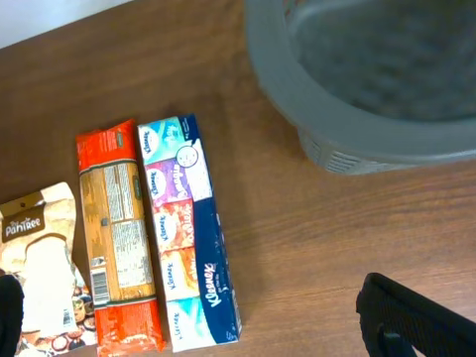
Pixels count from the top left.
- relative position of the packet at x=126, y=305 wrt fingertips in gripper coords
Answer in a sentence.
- The fingertips need to go 3.8 inches left, 9.6 inches down and 8.5 inches forward.
